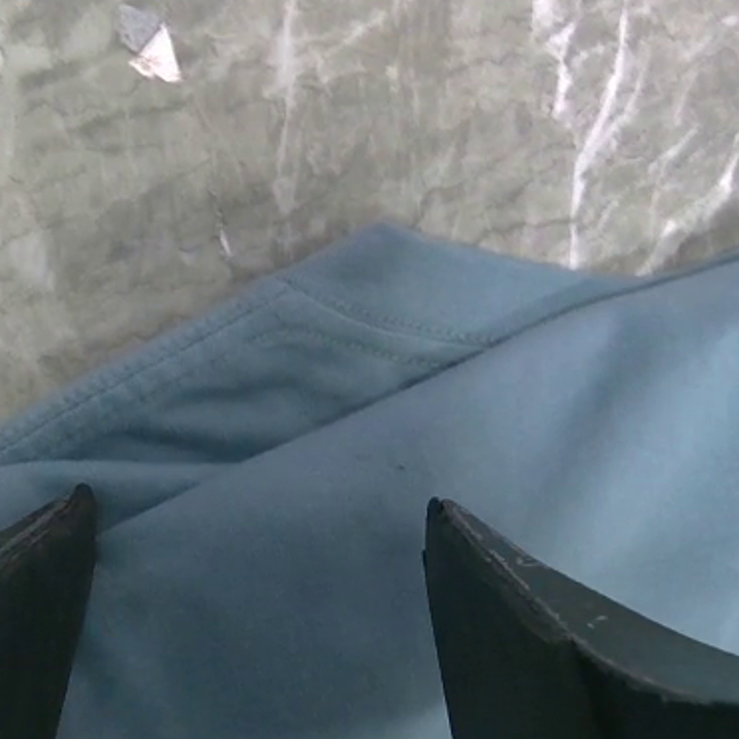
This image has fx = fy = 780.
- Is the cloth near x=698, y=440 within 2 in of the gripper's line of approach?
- no
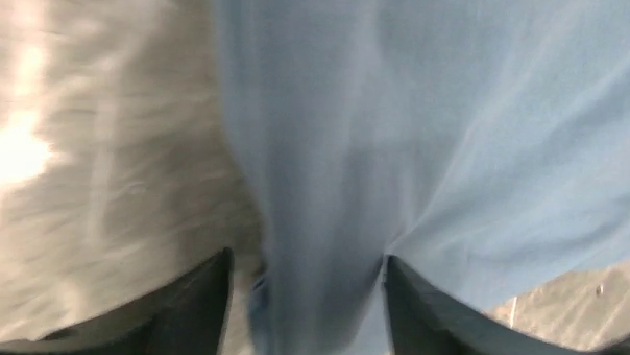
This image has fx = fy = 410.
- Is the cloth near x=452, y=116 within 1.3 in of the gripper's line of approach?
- no
